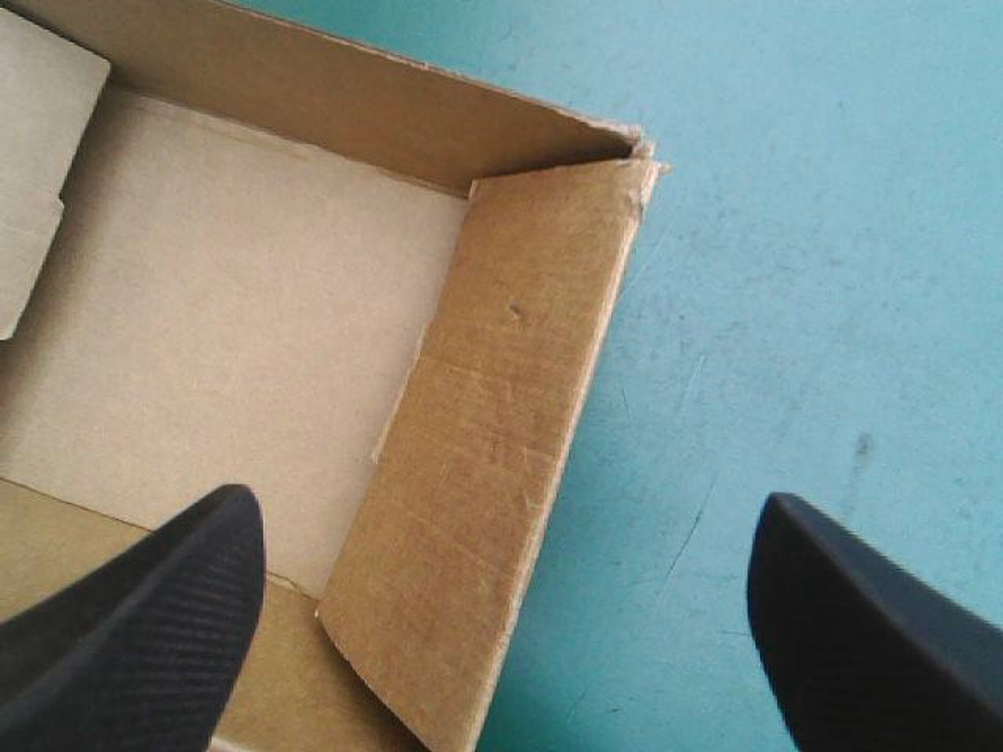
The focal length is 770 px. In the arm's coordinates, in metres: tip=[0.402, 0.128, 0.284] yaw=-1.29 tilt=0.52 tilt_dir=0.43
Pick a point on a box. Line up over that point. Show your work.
Box: at (325, 289)
Spot straight below the gripper: (528, 510)
Error right in the picture ≈ -0.093 m
Error up in the picture ≈ 0.083 m
Picture right, in the arm's axes = (cos(yaw), sin(yaw)) = (cos(-1.29), sin(-1.29)) = (0.277, -0.961)
Picture up, in the arm's axes = (-sin(yaw), cos(yaw)) = (0.961, 0.277)
Move = error right * picture right + error up * picture up = -0.093 * (0.277, -0.961) + 0.083 * (0.961, 0.277) = (0.054, 0.112) m
New position = tip + move = (0.402, 0.128) + (0.054, 0.112) = (0.456, 0.240) m
Distance to move = sqrt(0.054^2 + 0.112^2) = 0.124 m
Lined up before the move (within 0.02 m)? 0.124 >= 0.02, so no
